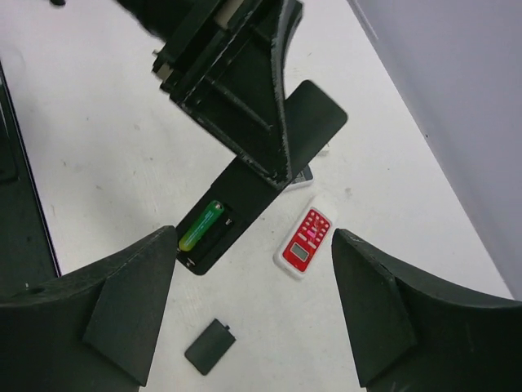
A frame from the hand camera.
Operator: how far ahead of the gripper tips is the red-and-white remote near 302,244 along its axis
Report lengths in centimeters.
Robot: 16.7 cm.
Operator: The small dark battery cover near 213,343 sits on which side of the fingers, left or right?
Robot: Left.
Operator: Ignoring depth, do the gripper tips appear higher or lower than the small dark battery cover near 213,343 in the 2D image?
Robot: Higher.
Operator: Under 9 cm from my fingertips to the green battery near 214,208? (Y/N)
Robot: Y.
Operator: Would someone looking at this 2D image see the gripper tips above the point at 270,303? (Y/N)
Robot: Y.
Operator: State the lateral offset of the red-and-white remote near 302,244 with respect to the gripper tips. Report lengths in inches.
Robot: Right 2.6 in.
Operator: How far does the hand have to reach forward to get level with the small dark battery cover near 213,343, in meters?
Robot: 0.033 m.
